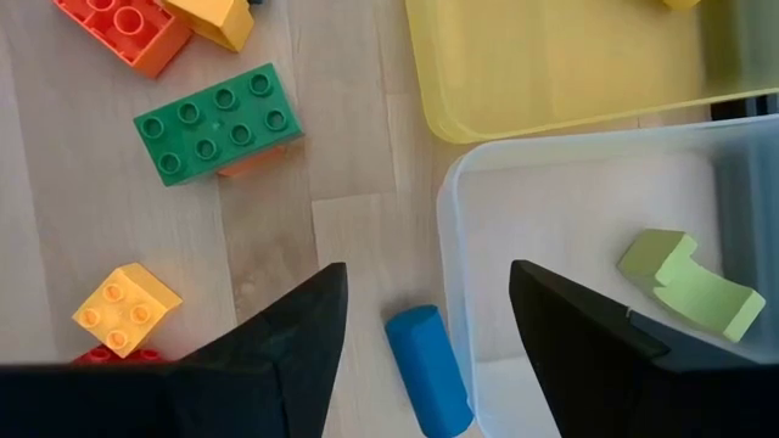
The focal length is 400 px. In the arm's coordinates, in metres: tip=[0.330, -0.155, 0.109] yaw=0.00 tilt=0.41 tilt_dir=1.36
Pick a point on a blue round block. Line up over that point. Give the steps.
Blue round block: at (415, 329)
Where the gripper would land: (390, 261)
Offset right in the picture ~ 0.010 m
Offset up in the picture ~ -0.032 m
Picture right, in the arm's axes = (cos(yaw), sin(yaw)) = (cos(0.00), sin(0.00)) = (1.000, 0.000)
Picture up, in the arm's axes = (-sin(yaw), cos(yaw)) = (0.000, 1.000)
Move = offset right * picture right + offset up * picture up = 0.010 * (1.000, 0.000) + (-0.032) * (0.000, 1.000) = (0.010, -0.032) m
Target = tip + move = (0.330, -0.155) + (0.010, -0.032) = (0.340, -0.187) m
Length of the move = sqrt(0.010**2 + (-0.032)**2) = 0.034 m
Already lined up (within 0.02 m)? 0.034 >= 0.02, so no
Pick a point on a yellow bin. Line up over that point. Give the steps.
Yellow bin: at (533, 66)
Where the gripper would land: (390, 261)
Offset right in the picture ~ 0.081 m
Offset up in the picture ~ 0.111 m
Picture right, in the arm's axes = (cos(yaw), sin(yaw)) = (cos(0.00), sin(0.00)) = (1.000, 0.000)
Picture up, in the arm's axes = (-sin(yaw), cos(yaw)) = (0.000, 1.000)
Move = offset right * picture right + offset up * picture up = 0.081 * (1.000, 0.000) + 0.111 * (0.000, 1.000) = (0.081, 0.111) m
Target = tip + move = (0.330, -0.155) + (0.081, 0.111) = (0.411, -0.044) m
Length of the move = sqrt(0.081**2 + 0.111**2) = 0.137 m
Already lined up (within 0.02 m)? 0.137 >= 0.02, so no
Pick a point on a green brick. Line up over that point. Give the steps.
Green brick: at (225, 123)
Where the gripper would land: (390, 261)
Offset right in the picture ~ -0.076 m
Offset up in the picture ~ 0.063 m
Picture right, in the arm's axes = (cos(yaw), sin(yaw)) = (cos(0.00), sin(0.00)) = (1.000, 0.000)
Picture up, in the arm's axes = (-sin(yaw), cos(yaw)) = (0.000, 1.000)
Move = offset right * picture right + offset up * picture up = -0.076 * (1.000, 0.000) + 0.063 * (0.000, 1.000) = (-0.076, 0.063) m
Target = tip + move = (0.330, -0.155) + (-0.076, 0.063) = (0.254, -0.092) m
Length of the move = sqrt((-0.076)**2 + 0.063**2) = 0.099 m
Already lined up (within 0.02 m)? 0.099 >= 0.02, so no
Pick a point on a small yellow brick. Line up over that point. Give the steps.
Small yellow brick: at (119, 314)
Where the gripper would land: (390, 261)
Offset right in the picture ~ -0.133 m
Offset up in the picture ~ -0.024 m
Picture right, in the arm's axes = (cos(yaw), sin(yaw)) = (cos(0.00), sin(0.00)) = (1.000, 0.000)
Picture up, in the arm's axes = (-sin(yaw), cos(yaw)) = (0.000, 1.000)
Move = offset right * picture right + offset up * picture up = -0.133 * (1.000, 0.000) + (-0.024) * (0.000, 1.000) = (-0.133, -0.024) m
Target = tip + move = (0.330, -0.155) + (-0.133, -0.024) = (0.197, -0.179) m
Length of the move = sqrt((-0.133)**2 + (-0.024)**2) = 0.135 m
Already lined up (within 0.02 m)? 0.135 >= 0.02, so no
